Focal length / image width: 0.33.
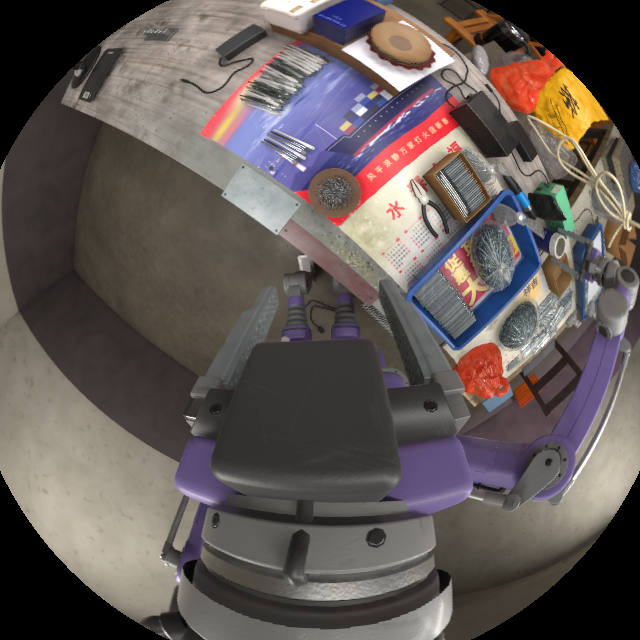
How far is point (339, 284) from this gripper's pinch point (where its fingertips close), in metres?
0.66

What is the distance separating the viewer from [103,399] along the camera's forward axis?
1.00 metres

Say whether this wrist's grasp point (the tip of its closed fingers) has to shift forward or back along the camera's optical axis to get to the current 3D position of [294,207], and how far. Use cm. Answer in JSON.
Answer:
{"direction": "forward", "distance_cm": 22.9}

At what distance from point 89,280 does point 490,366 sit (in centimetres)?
316.5

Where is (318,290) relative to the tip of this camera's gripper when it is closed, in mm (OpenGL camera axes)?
(-15, 162, -1159)

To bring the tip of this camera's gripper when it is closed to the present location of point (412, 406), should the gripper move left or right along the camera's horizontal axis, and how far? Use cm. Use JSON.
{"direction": "right", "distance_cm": 2.1}

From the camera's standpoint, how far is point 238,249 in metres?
1.19

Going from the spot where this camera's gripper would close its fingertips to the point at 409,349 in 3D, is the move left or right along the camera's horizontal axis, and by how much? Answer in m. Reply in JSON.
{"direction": "right", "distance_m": 0.037}

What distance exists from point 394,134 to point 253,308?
443 millimetres

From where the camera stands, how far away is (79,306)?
114.9 centimetres

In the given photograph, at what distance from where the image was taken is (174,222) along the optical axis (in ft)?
3.52

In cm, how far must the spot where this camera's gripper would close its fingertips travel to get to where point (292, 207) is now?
31.7

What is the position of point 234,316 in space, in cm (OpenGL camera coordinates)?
(-62.0, 2.5, -146.2)

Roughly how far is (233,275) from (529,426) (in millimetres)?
3919

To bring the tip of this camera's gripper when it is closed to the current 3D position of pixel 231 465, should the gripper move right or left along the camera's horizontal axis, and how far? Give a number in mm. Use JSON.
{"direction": "left", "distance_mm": 20}

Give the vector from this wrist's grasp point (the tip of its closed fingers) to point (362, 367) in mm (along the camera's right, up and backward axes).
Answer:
(3, -32, 125)

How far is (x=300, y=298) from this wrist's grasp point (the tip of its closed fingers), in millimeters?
651

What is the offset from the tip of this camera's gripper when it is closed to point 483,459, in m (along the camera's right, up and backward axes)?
(0.242, -0.234, -0.039)

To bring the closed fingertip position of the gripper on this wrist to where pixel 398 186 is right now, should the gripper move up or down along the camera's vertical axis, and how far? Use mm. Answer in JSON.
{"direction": "up", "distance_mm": 252}

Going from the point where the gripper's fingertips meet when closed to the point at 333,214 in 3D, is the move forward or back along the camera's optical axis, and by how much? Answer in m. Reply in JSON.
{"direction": "forward", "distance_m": 0.218}
